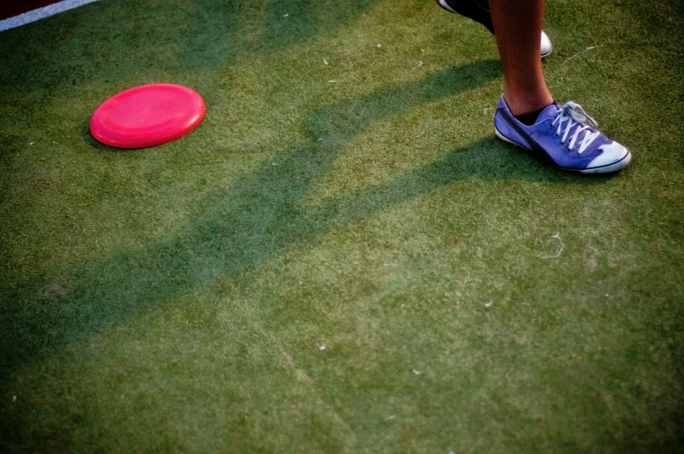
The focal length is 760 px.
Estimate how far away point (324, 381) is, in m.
1.233
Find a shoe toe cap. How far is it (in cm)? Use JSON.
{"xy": [611, 157], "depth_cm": 140.7}
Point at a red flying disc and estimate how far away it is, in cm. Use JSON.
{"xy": [147, 116], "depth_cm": 163.2}
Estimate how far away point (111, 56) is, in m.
1.846
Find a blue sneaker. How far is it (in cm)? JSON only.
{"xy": [564, 139], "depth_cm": 143.2}
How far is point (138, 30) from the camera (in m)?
1.910
